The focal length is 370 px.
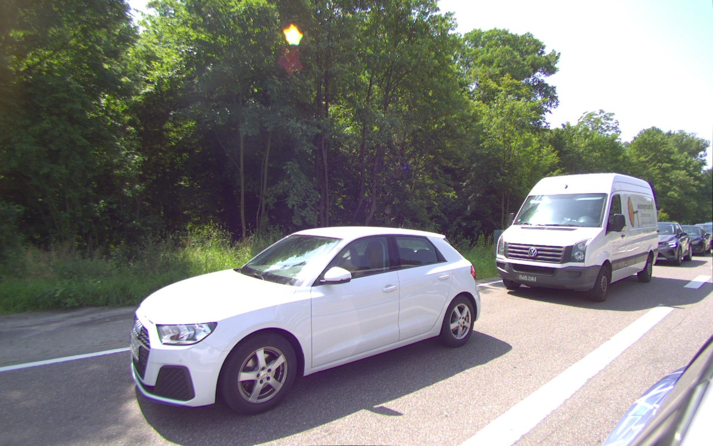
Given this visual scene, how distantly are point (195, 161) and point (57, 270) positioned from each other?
8.66 m

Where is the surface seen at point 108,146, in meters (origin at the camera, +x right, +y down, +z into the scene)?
(-7.23, -2.07, 10.96)

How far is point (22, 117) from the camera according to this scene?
28.2 feet

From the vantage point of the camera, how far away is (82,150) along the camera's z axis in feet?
33.3

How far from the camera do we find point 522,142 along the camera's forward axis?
88.7ft

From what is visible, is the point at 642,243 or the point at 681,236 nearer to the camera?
the point at 642,243

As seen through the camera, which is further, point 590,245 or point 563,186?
point 563,186

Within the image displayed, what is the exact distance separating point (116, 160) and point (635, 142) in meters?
65.9

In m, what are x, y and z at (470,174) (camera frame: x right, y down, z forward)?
(9.83, -3.51, 30.59)

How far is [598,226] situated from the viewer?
7087 mm

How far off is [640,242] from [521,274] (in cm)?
348

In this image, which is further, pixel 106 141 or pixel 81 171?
pixel 81 171

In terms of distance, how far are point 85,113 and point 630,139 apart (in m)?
66.5

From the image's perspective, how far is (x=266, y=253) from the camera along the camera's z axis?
4297 mm

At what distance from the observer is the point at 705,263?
13307 mm

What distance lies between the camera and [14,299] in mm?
6050

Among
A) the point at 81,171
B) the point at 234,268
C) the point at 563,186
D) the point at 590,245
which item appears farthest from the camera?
the point at 81,171

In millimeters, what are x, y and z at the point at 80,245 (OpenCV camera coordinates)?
(-8646, 819, 11755)

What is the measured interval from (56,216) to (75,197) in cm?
67

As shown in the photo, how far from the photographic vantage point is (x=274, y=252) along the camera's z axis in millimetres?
4406

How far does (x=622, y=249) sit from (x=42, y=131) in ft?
43.4

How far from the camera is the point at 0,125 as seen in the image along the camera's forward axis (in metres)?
8.22

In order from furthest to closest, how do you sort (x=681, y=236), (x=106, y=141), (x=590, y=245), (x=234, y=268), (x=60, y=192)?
(x=681, y=236) > (x=106, y=141) > (x=60, y=192) > (x=590, y=245) > (x=234, y=268)
